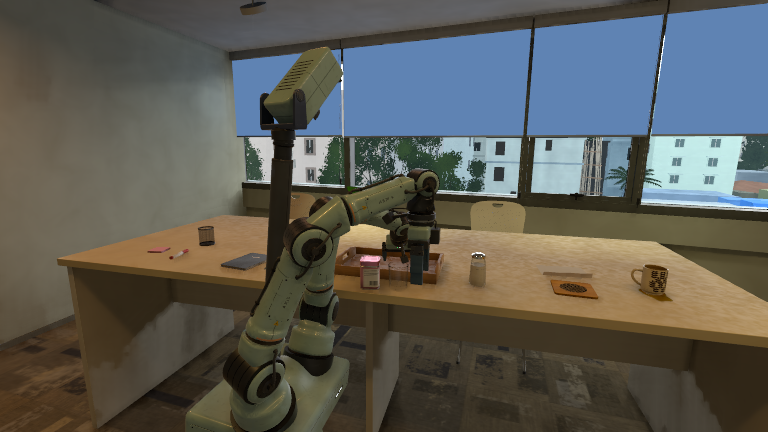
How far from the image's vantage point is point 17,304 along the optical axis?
9.350 ft

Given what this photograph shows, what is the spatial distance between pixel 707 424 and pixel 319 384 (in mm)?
1706

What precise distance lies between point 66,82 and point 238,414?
143.40 inches

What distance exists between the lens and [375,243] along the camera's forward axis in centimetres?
212.8

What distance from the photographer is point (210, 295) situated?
7.764ft

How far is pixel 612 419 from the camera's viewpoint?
210.8 centimetres

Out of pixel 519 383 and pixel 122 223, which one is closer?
pixel 519 383

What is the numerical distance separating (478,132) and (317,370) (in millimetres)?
3437

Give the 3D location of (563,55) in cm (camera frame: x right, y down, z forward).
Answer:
(174.3, -155.9, 355.7)

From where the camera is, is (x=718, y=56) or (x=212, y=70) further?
(x=212, y=70)

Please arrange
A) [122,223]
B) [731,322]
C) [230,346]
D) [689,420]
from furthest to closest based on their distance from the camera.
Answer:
1. [122,223]
2. [230,346]
3. [689,420]
4. [731,322]

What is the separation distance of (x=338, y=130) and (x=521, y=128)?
85.68 inches

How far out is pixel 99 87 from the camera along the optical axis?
3.367 meters

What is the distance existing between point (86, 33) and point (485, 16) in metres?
3.662

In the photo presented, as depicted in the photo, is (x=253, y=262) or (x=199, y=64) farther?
(x=199, y=64)

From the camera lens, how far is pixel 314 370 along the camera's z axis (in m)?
1.070

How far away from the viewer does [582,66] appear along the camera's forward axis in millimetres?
3512

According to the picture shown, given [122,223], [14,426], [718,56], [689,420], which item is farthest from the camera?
[122,223]

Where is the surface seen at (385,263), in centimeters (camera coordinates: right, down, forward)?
(0.7, 22.5, 173.6)

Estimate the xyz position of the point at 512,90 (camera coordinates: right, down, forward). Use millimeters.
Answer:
(1327, -1296, 3784)

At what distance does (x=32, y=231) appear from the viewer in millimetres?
2920

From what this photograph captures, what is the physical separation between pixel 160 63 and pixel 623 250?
4.622 m

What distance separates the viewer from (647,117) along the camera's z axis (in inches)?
133.20
